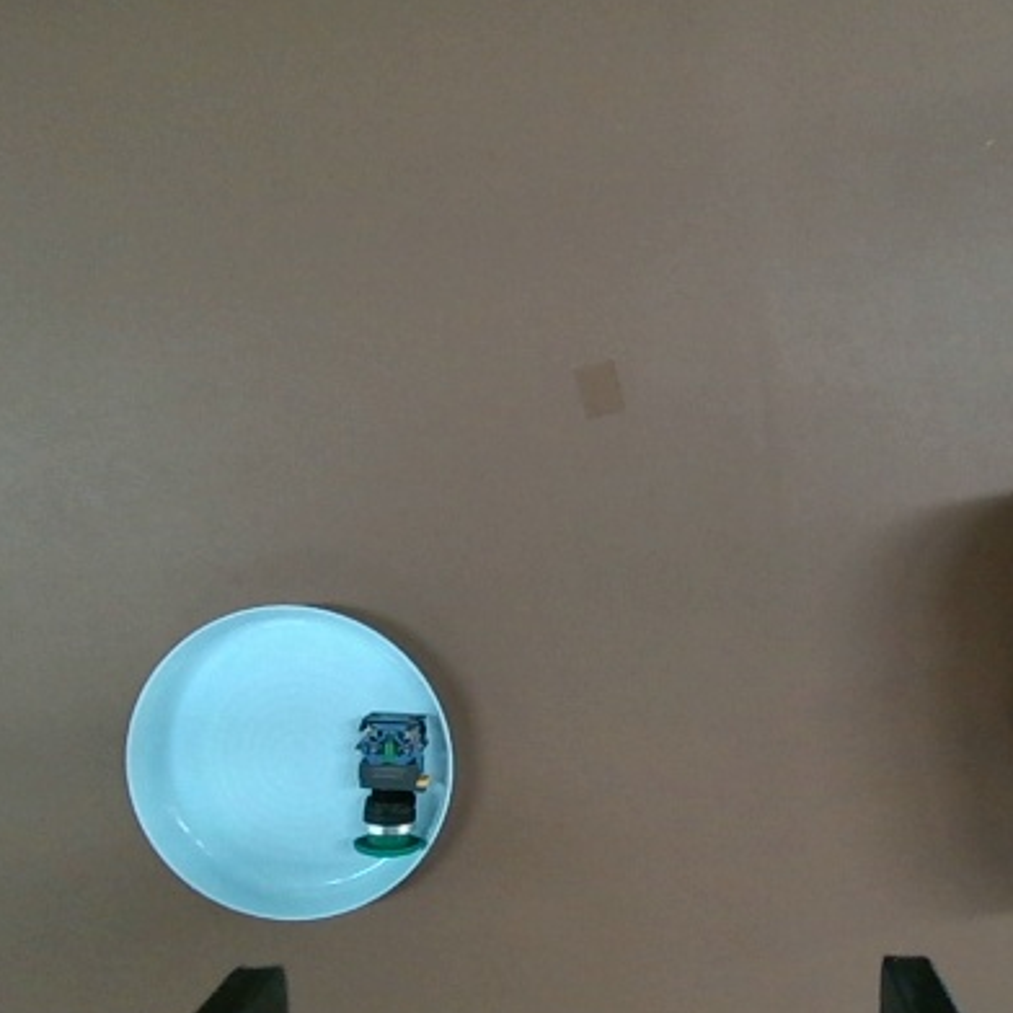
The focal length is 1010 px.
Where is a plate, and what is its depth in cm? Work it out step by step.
Pixel: (246, 797)
Edges: (127, 762), (450, 762)
Size in the image = 450 - 127 = 323 px
Actual size ≈ 18.4 cm
Distance from the camera = focal length · actual size / size in the image = 1010 · 18.4 / 323 = 57.5 cm
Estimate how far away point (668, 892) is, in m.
0.610
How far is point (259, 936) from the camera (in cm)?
60.2
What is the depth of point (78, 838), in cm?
59.2
